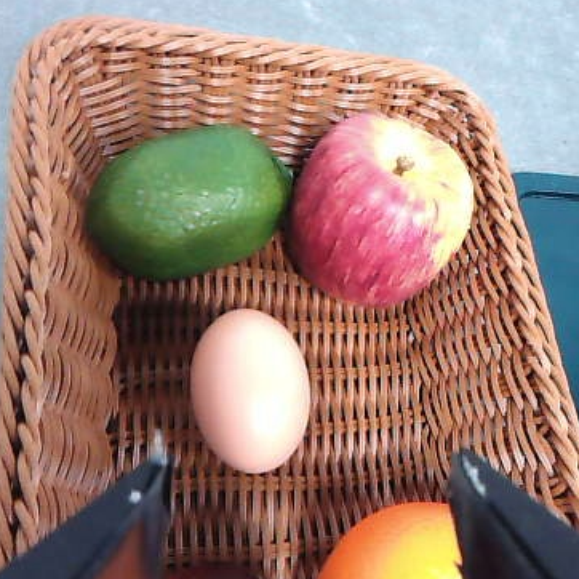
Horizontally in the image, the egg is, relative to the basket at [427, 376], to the left.
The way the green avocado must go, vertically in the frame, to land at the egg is down.
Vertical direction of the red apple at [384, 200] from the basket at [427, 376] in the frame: up
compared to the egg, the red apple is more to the right in this shot.
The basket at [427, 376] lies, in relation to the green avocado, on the right side of it in the image.
